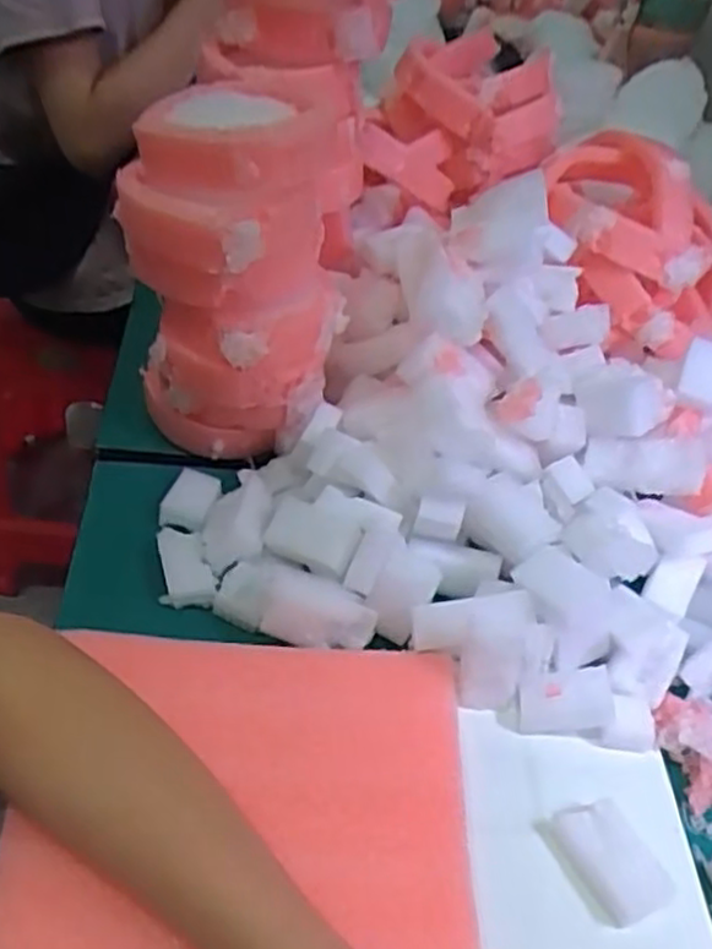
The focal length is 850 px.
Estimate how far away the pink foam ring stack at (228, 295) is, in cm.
48.4
